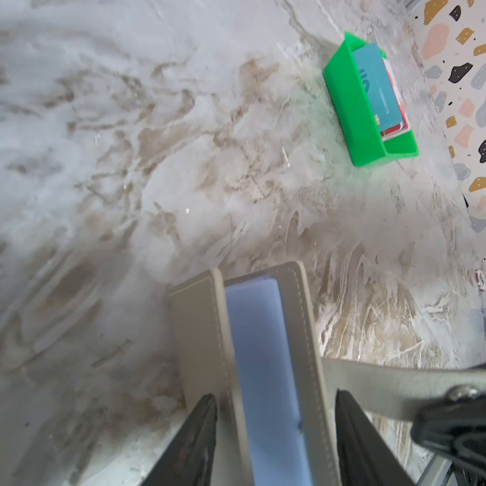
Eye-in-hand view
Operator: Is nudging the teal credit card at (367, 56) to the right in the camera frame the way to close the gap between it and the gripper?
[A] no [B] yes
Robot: A
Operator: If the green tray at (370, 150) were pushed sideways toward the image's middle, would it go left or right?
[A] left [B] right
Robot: A
